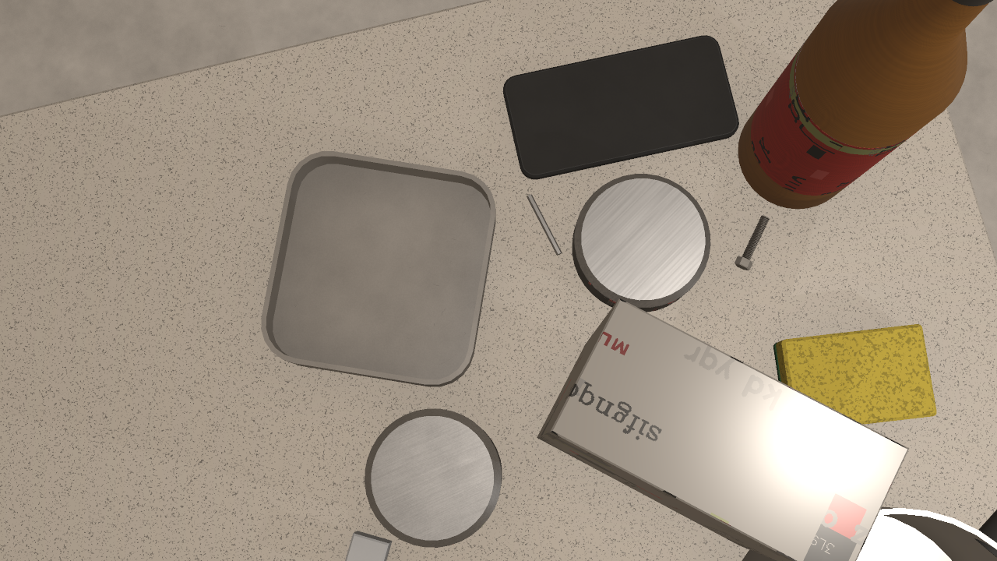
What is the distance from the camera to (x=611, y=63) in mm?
746

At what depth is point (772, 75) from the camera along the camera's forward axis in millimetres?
753

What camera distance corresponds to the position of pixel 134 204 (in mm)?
742

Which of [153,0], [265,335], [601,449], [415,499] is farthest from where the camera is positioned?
[153,0]

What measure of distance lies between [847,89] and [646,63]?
217mm

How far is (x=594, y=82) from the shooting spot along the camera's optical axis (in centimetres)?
74.4

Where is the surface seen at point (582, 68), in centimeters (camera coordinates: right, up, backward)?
(5.5, 14.0, -74.6)

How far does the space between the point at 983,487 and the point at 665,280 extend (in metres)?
0.24

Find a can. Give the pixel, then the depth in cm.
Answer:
(641, 241), 70.1 cm

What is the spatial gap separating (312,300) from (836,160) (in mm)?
333

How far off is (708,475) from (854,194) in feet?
1.04

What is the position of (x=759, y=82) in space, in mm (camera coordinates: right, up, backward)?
(173, 131, -752)

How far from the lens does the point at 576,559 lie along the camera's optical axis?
706mm

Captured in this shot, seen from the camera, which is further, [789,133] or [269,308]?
[269,308]

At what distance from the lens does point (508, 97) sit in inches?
29.25

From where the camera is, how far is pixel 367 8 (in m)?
1.48

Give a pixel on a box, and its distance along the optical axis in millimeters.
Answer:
[721, 441], 497 millimeters

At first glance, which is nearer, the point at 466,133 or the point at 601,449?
the point at 601,449

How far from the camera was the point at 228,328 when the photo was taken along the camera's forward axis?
0.73 metres
